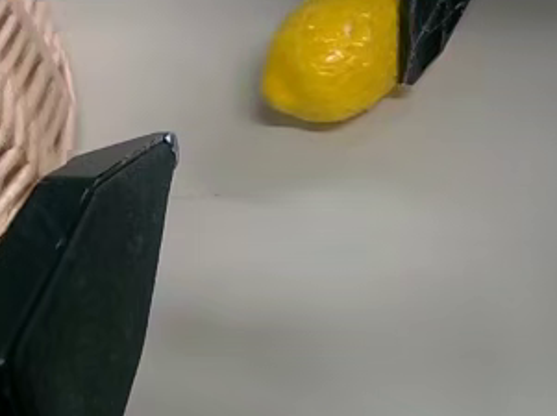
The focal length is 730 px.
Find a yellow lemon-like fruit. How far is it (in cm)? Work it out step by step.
Pixel: (332, 65)
Edge pixels: (276, 33), (399, 45)
Size in the image = √((399 - 276)² + (45 - 33)²) = 124 px
Real size ≈ 4.2 cm
Depth = focal length · real size / size in the image = 730 · 4.2 / 124 = 24.7 cm
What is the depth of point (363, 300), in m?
0.218
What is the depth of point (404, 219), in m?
0.233
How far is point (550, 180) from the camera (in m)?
0.237
